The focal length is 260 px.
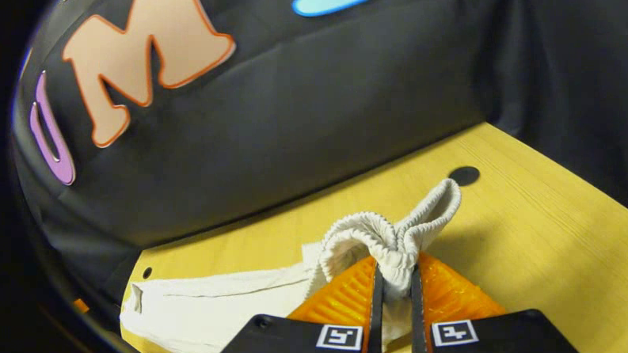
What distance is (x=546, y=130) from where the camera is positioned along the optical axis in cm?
39.5

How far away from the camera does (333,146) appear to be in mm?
450

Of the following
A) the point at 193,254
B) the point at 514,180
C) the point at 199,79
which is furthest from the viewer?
the point at 193,254

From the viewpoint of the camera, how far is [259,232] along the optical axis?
48.1 centimetres

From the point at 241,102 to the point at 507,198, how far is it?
429 millimetres

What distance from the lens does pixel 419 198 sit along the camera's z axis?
35.9 cm

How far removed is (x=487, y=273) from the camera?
0.203m

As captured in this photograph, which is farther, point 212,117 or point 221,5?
point 212,117

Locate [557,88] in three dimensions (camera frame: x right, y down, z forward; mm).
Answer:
(521, -215, 329)

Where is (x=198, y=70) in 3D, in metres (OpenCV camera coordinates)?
(-0.199, -0.177, 0.345)

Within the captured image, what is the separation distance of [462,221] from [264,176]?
0.352m

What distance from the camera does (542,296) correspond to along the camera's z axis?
0.465ft

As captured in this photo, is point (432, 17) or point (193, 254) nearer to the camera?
point (432, 17)

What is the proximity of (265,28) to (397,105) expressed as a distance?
0.267 m

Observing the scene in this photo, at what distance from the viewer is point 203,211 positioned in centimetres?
52.0

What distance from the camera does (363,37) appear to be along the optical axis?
1.097 feet

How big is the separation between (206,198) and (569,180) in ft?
2.102

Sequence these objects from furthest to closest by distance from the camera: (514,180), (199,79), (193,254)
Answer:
(193,254), (199,79), (514,180)

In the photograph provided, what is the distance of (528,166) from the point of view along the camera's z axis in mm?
283

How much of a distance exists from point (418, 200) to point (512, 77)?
1.176ft

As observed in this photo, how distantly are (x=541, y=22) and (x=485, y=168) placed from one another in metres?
0.401

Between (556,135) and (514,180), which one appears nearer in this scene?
(514,180)

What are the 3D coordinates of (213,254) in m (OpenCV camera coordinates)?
(-0.217, 0.180, 0.473)
